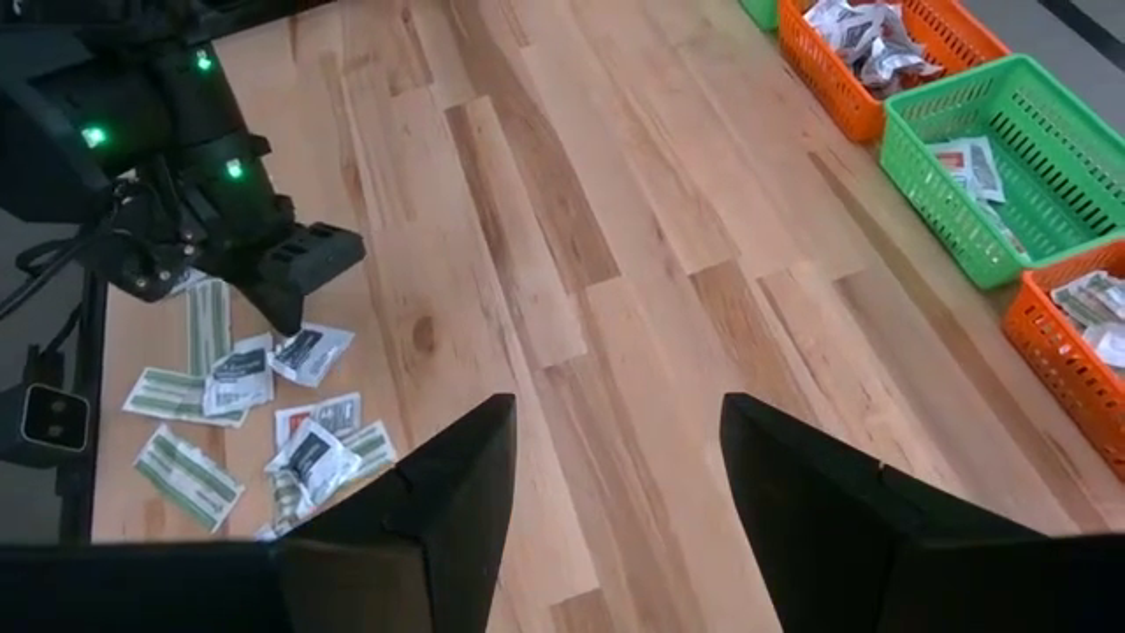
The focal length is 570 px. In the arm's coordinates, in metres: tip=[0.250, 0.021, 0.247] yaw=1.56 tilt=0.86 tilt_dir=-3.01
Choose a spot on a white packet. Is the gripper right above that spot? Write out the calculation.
White packet: pixel (303, 359)
Spot straight below the gripper: (664, 551)
Gap right in the image ≈ -0.253 m
Gap up in the image ≈ 0.132 m
Image right, in the arm's axes = (cos(yaw), sin(yaw)) = (cos(1.56), sin(1.56)) = (0.011, 1.000)
Image up, in the arm's axes = (-sin(yaw), cos(yaw)) = (-1.000, 0.011)
Move = gap right × image right + gap up × image up = -0.253 × (0.011, 1.000) + 0.132 × (-1.000, 0.011) = (-0.135, -0.252) m
Goal = tip + move = (0.250, 0.021) + (-0.135, -0.252) = (0.115, -0.231) m
Distance to move = √((-0.135)² + (-0.252)²) = 0.286 m
Lined up (within 0.02 m)? 0.286 ≥ 0.02, so no
